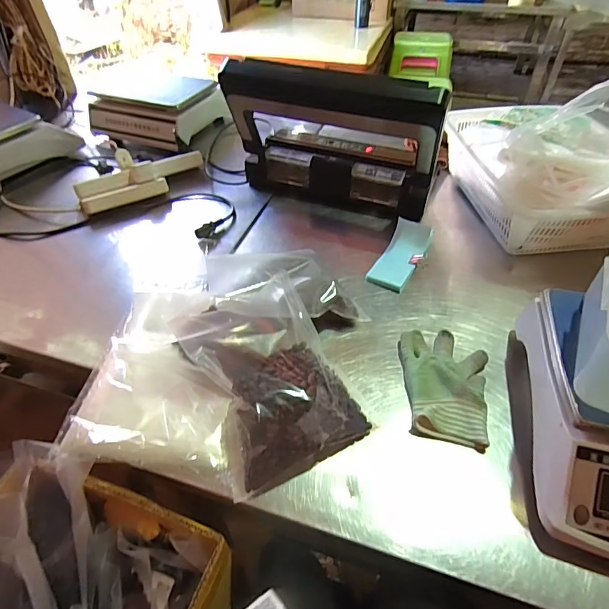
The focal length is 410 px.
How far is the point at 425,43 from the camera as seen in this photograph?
2.035m

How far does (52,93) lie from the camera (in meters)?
1.147

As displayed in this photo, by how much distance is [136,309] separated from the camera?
0.594 m

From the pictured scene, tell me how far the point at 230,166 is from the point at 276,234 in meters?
0.284

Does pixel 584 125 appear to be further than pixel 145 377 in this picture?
Yes

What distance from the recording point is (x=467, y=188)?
835 millimetres

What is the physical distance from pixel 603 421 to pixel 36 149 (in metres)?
1.138

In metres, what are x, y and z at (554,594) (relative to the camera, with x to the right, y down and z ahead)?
(0.238, 0.275, 0.390)

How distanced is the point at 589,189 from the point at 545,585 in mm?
530

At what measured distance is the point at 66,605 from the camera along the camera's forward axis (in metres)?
0.466

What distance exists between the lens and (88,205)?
2.634 ft

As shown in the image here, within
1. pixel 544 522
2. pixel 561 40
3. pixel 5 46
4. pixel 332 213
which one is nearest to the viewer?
pixel 544 522

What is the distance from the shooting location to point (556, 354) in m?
0.450

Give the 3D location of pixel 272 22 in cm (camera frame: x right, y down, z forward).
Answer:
(-17.6, -153.0, 222.3)

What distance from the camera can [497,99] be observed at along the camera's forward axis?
229.2 centimetres

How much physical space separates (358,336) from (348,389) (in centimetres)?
11.9

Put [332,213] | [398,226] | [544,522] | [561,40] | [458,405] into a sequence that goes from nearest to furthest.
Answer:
[544,522]
[458,405]
[398,226]
[332,213]
[561,40]

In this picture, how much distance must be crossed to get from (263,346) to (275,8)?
2.526 meters

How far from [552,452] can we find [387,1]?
7.507 ft

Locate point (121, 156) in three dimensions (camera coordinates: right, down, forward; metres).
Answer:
(-0.385, -0.311, 0.861)

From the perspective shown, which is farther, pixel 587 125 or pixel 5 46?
pixel 5 46

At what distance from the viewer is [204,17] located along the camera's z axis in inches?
80.54

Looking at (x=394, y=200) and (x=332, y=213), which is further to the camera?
(x=332, y=213)
